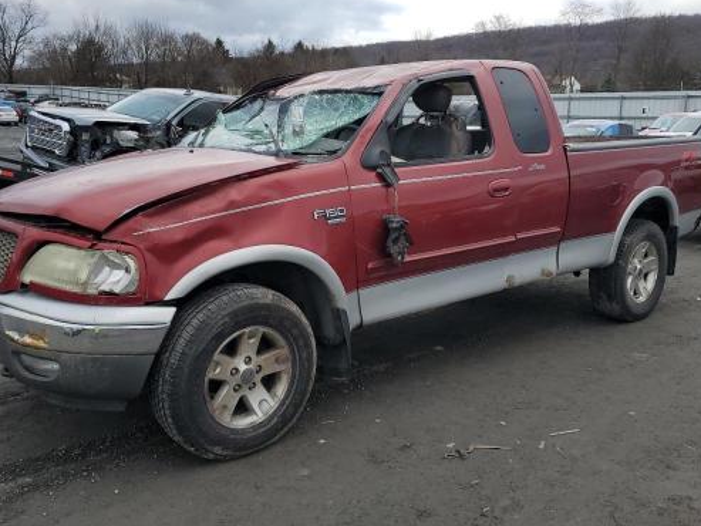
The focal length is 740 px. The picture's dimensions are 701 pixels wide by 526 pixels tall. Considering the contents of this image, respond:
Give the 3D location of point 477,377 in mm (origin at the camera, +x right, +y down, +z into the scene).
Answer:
(807, 731, 4760)

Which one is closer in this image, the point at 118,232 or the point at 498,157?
the point at 118,232

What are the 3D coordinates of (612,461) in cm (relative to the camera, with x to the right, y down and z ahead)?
(127, 96, 363)

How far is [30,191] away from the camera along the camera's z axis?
3.72m

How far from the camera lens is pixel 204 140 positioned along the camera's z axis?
4.85m

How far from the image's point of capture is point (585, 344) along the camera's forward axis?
5.42 meters

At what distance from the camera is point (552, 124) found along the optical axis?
5.07 m

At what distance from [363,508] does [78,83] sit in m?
83.0

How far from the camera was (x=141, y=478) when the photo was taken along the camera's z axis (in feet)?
11.3

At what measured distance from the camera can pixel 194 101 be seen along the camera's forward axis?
34.8ft

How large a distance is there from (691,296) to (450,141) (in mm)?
3556

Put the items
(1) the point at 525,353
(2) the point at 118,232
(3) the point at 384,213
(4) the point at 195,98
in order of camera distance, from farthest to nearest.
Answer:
1. (4) the point at 195,98
2. (1) the point at 525,353
3. (3) the point at 384,213
4. (2) the point at 118,232

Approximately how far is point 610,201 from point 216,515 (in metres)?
3.67

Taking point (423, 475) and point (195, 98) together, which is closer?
point (423, 475)

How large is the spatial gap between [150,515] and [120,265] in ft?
3.53

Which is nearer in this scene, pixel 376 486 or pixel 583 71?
pixel 376 486

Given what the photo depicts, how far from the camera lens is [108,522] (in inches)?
121

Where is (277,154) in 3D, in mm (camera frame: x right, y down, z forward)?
(-403, -604, 4089)

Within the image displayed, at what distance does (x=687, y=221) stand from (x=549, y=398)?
2.80m

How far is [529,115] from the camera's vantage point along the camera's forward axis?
16.3ft

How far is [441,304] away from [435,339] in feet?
3.57

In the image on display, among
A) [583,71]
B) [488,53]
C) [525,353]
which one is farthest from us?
[583,71]

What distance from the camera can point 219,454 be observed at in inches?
138
